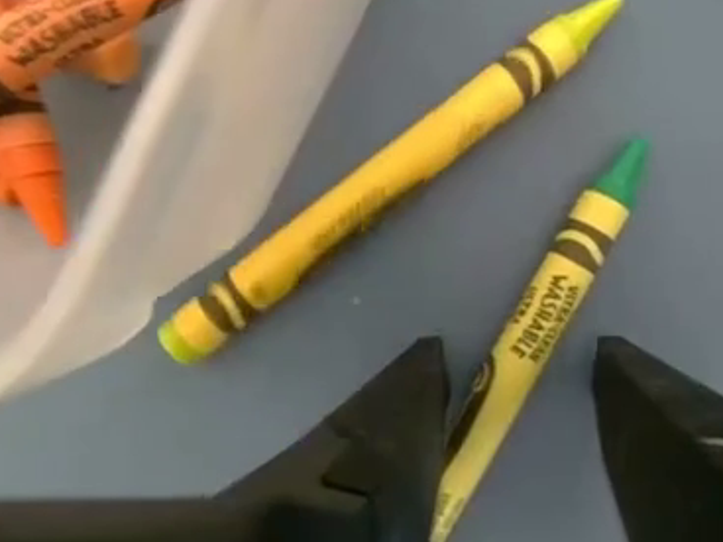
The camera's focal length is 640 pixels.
Can you confirm the jaws are lined up with the yellow crayon seen at [388, 175] to within 0.02 m?
(a) Yes
(b) No
=> b
How far apart are the fingertips and the green-tipped crayon seen at [545, 321]? Answer in m.
=> 0.013 m
